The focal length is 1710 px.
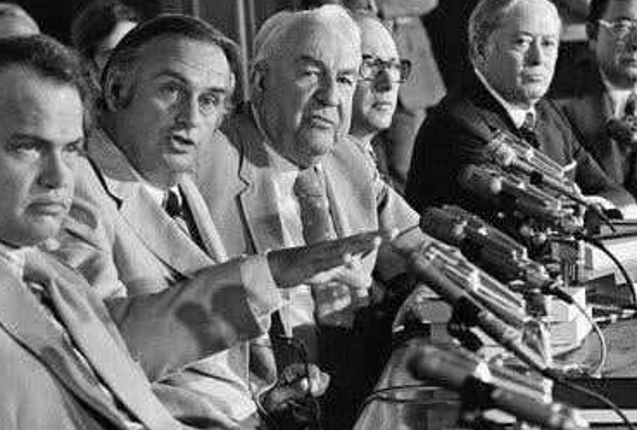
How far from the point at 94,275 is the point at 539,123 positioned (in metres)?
2.22

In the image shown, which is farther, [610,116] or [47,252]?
[610,116]

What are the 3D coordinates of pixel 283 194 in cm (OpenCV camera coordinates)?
(-7, -4, 340)

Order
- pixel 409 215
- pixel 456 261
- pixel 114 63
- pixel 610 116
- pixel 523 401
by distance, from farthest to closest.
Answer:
pixel 610 116 > pixel 409 215 > pixel 114 63 > pixel 456 261 > pixel 523 401

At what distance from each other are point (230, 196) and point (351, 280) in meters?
0.73

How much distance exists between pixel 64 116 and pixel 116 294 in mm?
476

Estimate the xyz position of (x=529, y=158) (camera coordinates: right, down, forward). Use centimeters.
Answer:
(37, -10, 302)

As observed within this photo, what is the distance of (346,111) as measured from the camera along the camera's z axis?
3.54 meters

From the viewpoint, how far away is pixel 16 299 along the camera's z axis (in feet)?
6.59

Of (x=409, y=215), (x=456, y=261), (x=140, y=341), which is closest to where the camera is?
(x=456, y=261)

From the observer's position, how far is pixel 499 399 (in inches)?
57.0

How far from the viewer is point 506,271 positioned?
2342 millimetres

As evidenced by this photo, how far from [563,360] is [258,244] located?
86cm

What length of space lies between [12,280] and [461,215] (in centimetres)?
65

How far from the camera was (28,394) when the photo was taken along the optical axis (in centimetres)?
197

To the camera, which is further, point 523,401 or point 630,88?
point 630,88

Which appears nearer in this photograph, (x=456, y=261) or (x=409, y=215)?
(x=456, y=261)

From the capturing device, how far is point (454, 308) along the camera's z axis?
1.84 meters

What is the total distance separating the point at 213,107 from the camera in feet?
9.36

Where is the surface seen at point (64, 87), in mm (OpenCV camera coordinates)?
(-311, -157, 2104)

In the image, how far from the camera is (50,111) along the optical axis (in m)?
2.09

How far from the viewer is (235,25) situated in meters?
7.50

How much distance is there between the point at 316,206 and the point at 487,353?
109 cm
